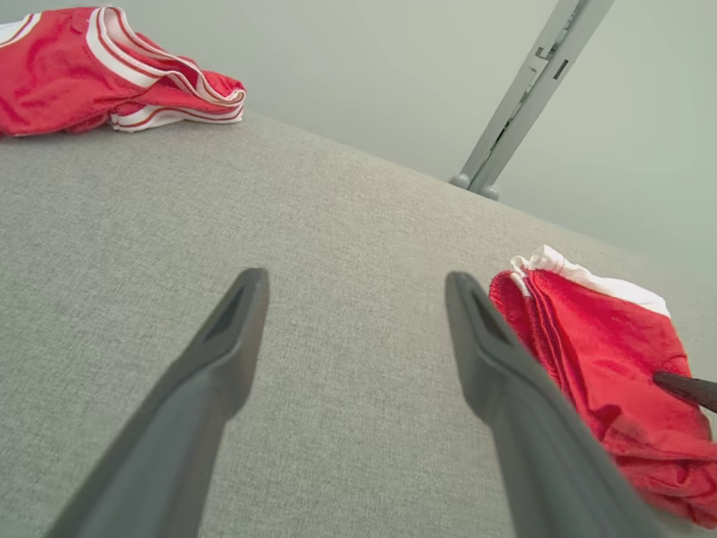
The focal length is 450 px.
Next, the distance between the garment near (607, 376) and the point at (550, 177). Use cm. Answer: 68.2
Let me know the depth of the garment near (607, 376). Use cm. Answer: 29.4
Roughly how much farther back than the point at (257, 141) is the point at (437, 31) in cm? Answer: 29.4
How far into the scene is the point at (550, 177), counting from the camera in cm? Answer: 88.7
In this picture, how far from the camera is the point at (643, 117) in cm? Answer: 79.5
